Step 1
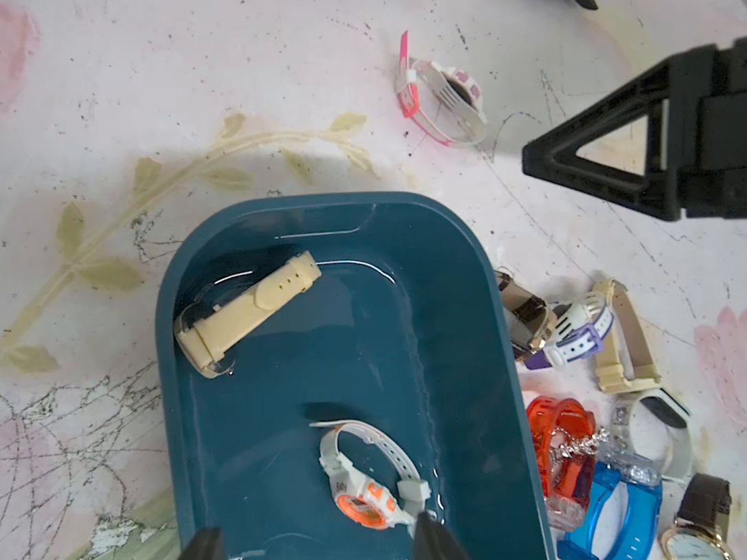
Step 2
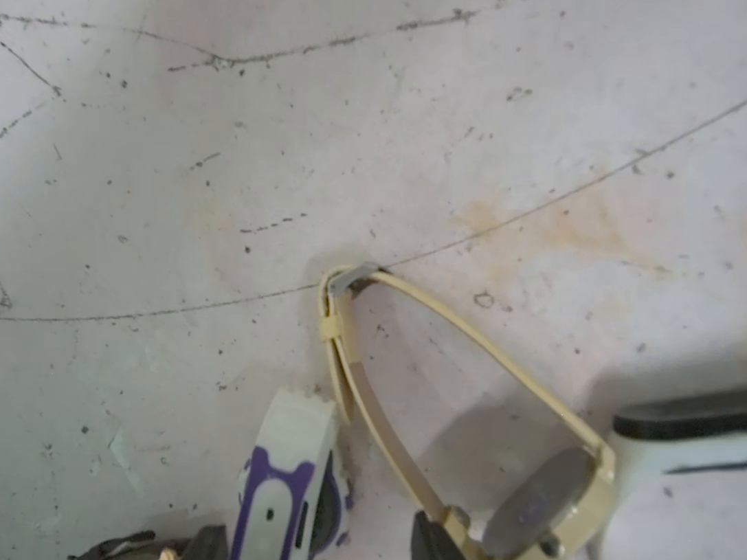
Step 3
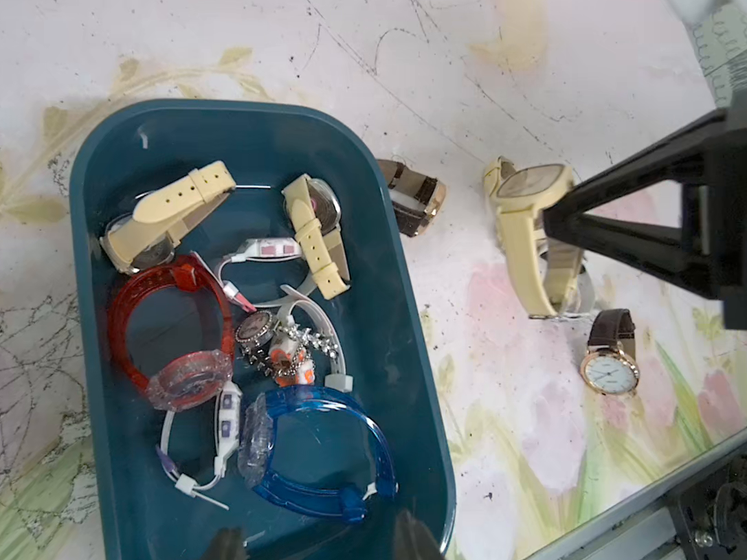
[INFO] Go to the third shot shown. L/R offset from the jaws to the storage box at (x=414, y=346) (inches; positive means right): 2.0
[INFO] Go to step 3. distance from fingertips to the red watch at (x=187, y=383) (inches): 5.4
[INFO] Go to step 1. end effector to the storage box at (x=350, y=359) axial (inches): 6.2
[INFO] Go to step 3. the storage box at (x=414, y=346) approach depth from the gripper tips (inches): 6.0
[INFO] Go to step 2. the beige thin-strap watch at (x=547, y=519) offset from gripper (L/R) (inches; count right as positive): 1.8
